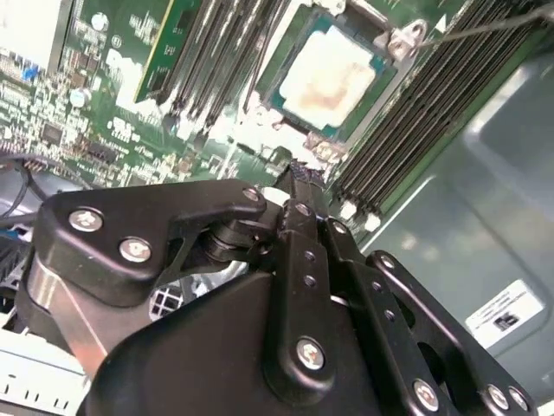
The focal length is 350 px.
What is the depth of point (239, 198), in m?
0.111
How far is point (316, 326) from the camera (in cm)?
6.9
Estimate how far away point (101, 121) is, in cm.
21.0
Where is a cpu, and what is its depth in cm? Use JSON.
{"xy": [333, 74], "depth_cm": 18.8}
